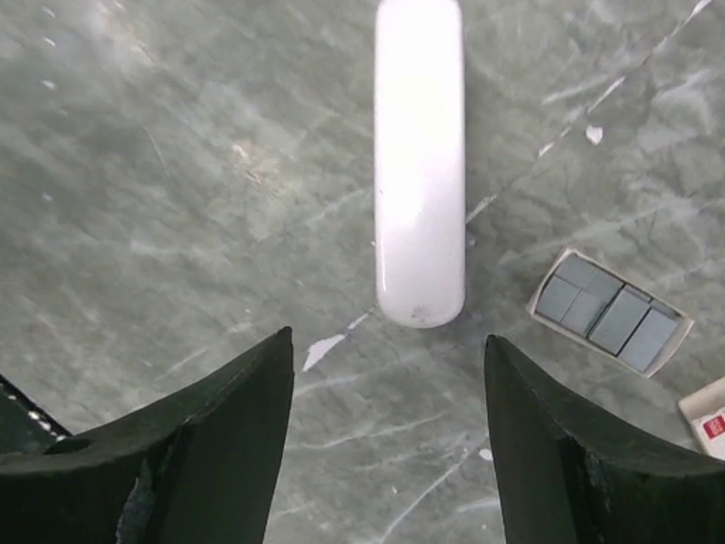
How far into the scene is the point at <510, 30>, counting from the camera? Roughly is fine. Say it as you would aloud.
one hundred ninety-eight millimetres
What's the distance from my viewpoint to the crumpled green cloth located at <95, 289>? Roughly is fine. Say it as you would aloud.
no crumpled green cloth in this image
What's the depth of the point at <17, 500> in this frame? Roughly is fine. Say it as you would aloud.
forty-nine millimetres
